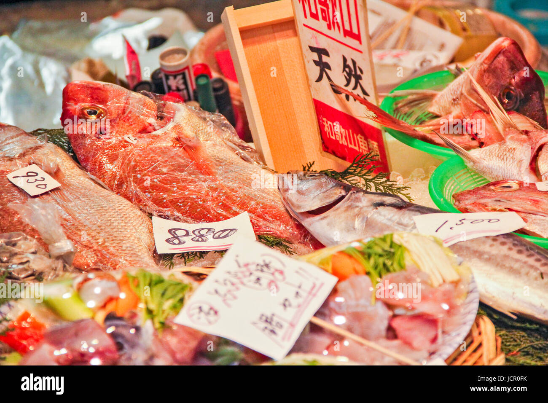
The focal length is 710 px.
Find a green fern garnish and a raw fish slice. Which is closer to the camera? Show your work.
Green fern garnish: pixel (365, 176), depth: about 95.5 cm
Raw fish slice: pixel (356, 308), depth: about 66.5 cm
Depths: 66.5 < 95.5
Answer: raw fish slice
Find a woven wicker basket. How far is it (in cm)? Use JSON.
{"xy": [479, 346], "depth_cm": 67.0}
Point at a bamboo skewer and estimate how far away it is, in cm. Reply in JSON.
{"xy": [361, 340], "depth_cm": 65.2}
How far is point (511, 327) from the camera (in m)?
0.700
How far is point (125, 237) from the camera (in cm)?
85.0
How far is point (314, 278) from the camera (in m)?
0.675
